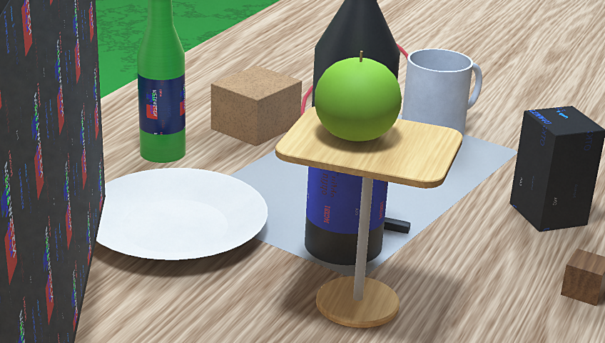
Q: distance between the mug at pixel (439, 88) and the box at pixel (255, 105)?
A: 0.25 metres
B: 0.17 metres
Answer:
A: 0.25 metres
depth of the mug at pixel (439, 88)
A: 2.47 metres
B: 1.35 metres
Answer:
B: 1.35 metres
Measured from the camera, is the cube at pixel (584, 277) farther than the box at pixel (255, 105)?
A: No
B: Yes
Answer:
A: No
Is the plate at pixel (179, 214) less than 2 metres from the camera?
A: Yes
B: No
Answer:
A: Yes
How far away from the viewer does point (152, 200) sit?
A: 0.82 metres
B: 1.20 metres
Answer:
B: 1.20 metres
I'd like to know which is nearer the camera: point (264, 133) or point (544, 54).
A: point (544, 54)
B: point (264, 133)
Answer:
B: point (264, 133)
